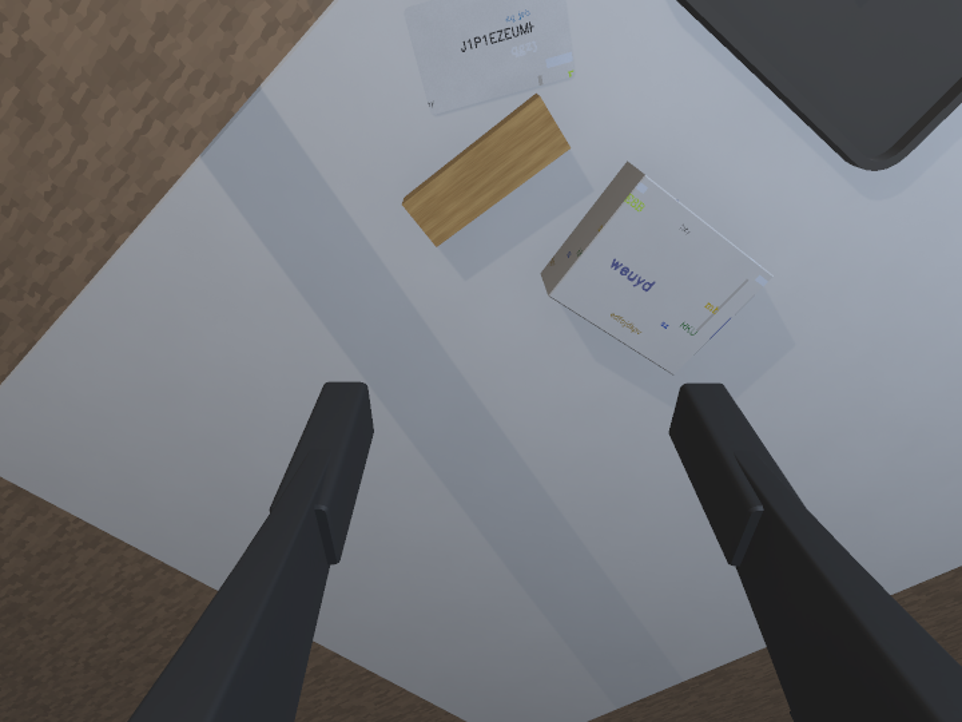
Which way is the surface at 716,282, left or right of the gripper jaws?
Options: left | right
right
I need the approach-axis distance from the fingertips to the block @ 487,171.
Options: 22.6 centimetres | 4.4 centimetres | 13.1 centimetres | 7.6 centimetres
22.6 centimetres
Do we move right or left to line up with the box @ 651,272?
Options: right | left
right
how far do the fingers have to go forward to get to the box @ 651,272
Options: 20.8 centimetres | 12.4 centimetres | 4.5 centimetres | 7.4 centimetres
20.8 centimetres
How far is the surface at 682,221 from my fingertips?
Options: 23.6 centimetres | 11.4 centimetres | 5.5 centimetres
23.6 centimetres
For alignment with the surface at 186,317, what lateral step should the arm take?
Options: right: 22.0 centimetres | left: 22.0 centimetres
left: 22.0 centimetres
